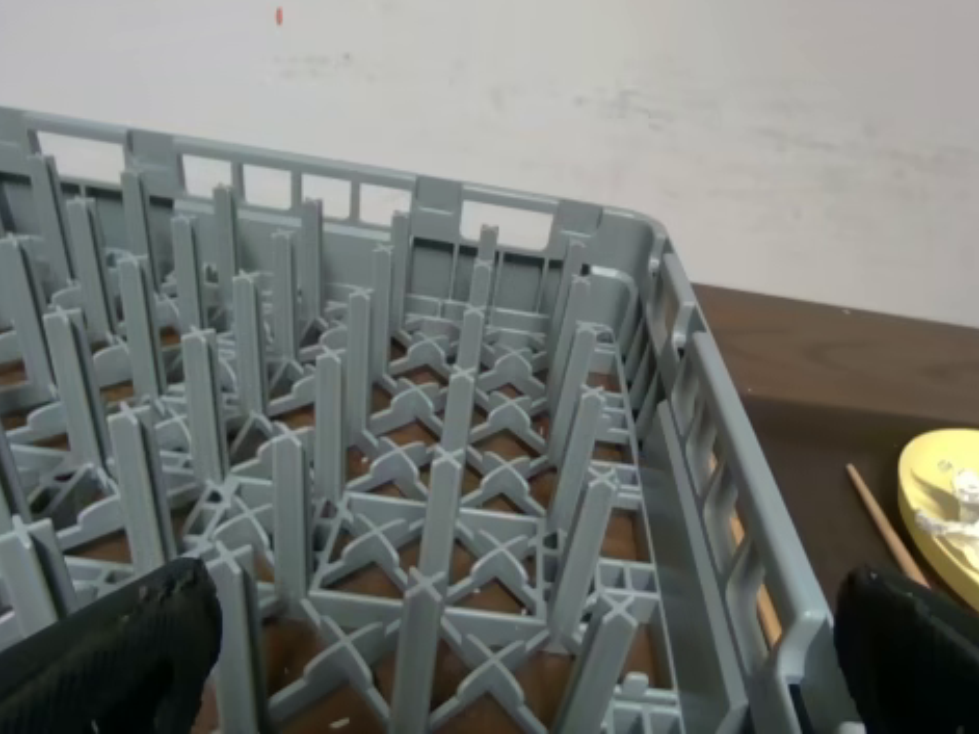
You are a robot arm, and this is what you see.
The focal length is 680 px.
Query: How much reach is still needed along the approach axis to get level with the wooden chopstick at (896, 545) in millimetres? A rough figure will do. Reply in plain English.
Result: Counting only the direction the gripper points, the wooden chopstick at (896, 545) is ahead of the jaw tips by 198 millimetres.
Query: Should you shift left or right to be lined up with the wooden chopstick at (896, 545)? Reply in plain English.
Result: Relative to the gripper, the wooden chopstick at (896, 545) is on the right.
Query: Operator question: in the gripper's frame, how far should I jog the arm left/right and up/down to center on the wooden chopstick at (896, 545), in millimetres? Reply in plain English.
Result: Aligning the claw with the wooden chopstick at (896, 545) in the gripper frame takes 194 millimetres right and 165 millimetres down.
